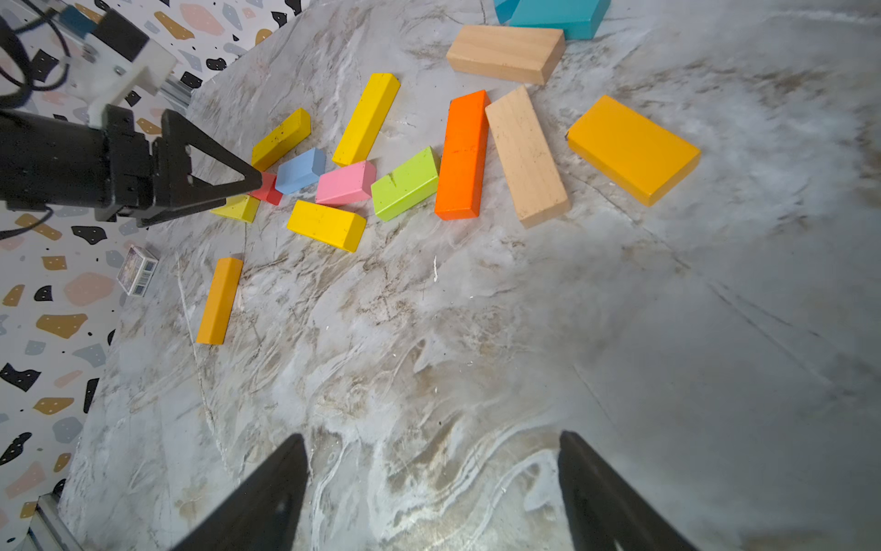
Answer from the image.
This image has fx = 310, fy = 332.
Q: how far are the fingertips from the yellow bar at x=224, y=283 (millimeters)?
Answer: 340 mm
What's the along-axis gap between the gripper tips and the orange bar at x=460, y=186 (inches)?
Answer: 6.0 in
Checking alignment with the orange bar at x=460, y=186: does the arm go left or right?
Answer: Right
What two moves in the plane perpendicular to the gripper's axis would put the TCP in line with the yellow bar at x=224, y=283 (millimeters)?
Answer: Left: 234 mm, down: 74 mm
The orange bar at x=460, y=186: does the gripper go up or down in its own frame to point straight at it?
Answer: Up
